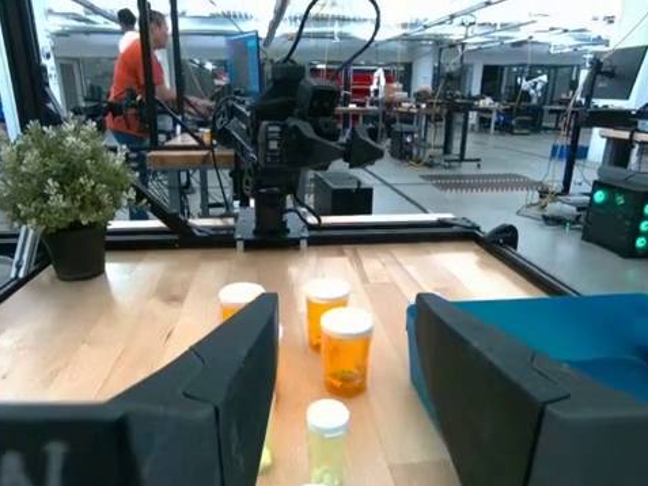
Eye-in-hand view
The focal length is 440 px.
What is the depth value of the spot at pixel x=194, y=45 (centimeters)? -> Roughly 414.9 centimeters
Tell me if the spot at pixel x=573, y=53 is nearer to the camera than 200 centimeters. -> No
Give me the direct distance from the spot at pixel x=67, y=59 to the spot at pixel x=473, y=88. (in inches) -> Roughly 156.8 inches
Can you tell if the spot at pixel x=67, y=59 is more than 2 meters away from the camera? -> Yes
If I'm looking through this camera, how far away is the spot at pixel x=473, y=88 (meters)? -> Roughly 4.716 meters
